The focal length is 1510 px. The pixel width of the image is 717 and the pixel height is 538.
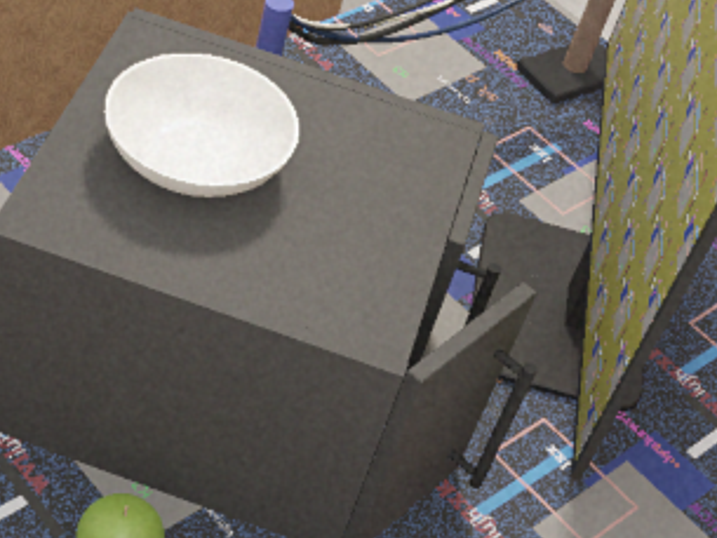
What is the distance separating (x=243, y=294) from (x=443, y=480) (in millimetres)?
315

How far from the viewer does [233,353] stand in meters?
1.107

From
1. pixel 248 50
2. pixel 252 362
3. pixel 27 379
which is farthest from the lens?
pixel 248 50

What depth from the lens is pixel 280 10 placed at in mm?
1349

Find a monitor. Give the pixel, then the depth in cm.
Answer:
(654, 139), 124.6 cm

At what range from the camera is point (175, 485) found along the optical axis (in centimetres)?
123.6

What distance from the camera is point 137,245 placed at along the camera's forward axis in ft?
3.634

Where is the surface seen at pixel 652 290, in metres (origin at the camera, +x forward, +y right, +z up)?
(1.111, 0.212, -0.015)

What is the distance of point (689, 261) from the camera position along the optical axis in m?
1.032

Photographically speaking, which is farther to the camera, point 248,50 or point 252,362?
point 248,50

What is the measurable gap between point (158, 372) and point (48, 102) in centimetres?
79.6

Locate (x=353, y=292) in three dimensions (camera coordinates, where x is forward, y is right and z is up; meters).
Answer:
(1.123, -0.004, -0.017)

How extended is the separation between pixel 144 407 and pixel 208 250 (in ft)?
0.480

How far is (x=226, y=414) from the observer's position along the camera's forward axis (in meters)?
1.157

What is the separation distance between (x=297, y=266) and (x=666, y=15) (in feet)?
1.433

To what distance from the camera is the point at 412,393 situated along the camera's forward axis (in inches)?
42.94

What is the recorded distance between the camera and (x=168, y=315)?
1097mm
